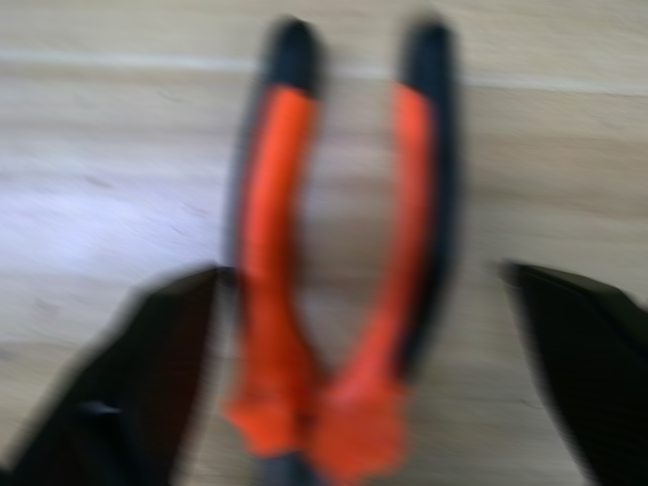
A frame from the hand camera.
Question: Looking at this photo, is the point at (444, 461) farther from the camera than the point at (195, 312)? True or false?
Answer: True.

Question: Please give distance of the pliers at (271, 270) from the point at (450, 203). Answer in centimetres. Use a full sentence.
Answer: The actual distance between the pliers at (271, 270) and the point at (450, 203) is close to 4.3 centimeters.

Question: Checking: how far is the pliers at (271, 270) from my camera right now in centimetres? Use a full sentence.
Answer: From the look of it, the pliers at (271, 270) are 9.8 centimeters from the camera.

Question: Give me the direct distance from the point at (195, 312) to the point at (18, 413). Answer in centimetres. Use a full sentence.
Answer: The distance of the point at (195, 312) from the point at (18, 413) is about 7.3 centimeters.

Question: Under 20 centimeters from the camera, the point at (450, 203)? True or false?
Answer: True.

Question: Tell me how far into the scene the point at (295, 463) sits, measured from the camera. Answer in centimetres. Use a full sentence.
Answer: The picture puts the point at (295, 463) at a depth of 9.6 centimeters.

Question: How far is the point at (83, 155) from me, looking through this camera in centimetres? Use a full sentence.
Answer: From the viewpoint of this photo, the point at (83, 155) is 11.5 centimeters away.

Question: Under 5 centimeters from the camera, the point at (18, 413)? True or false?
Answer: False.

